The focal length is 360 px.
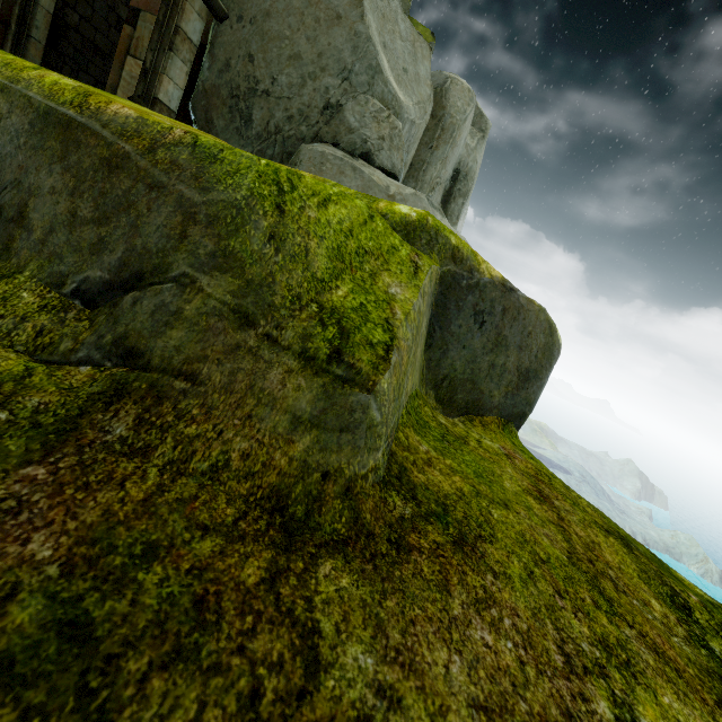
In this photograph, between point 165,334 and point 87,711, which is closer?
point 87,711

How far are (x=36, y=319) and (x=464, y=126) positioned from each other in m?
14.0

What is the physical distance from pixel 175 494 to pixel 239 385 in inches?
13.1

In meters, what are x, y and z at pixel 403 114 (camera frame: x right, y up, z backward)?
(0.93, 5.45, -7.98)

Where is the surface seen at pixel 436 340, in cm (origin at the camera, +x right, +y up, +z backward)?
(52, 14, -250)

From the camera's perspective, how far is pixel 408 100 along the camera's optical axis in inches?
341

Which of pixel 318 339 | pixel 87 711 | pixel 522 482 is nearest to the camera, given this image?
pixel 87 711

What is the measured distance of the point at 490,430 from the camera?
2754mm

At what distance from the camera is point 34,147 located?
146 centimetres

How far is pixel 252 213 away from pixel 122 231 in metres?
0.45

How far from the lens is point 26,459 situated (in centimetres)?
77

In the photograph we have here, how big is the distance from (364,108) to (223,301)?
25.8 feet

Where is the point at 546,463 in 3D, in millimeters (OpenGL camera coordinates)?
(30041, -16527, -58438)

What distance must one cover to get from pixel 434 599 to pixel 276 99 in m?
9.11

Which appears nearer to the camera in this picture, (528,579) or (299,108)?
(528,579)

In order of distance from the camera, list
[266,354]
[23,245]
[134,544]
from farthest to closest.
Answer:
[23,245] > [266,354] > [134,544]

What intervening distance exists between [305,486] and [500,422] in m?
2.31

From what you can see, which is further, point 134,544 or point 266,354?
point 266,354

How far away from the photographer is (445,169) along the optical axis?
40.7 feet

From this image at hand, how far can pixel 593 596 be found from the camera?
1.36 meters

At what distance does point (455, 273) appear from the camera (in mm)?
2463

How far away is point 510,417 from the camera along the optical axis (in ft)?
10.0

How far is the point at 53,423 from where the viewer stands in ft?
2.82
